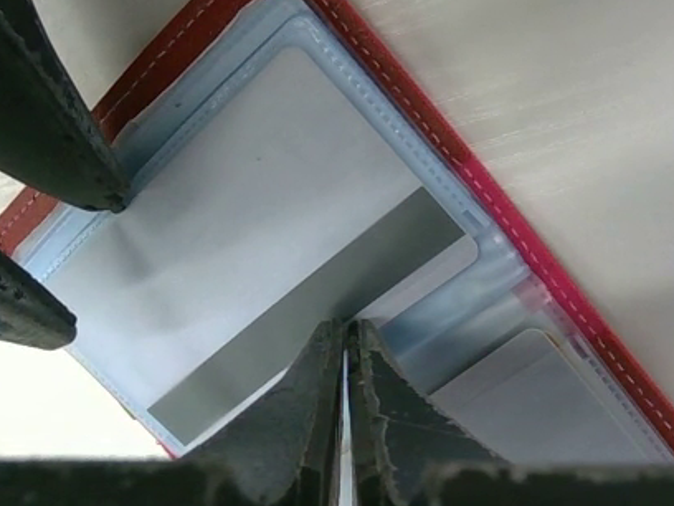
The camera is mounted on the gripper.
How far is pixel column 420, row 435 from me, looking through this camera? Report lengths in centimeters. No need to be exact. Roughly 9 centimeters.
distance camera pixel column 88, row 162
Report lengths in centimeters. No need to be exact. Pixel column 88, row 162 sits about 13 centimeters away.
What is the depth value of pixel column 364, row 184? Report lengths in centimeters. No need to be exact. I'd say 14 centimeters.
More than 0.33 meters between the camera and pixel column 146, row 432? No
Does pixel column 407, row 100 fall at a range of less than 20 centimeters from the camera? Yes
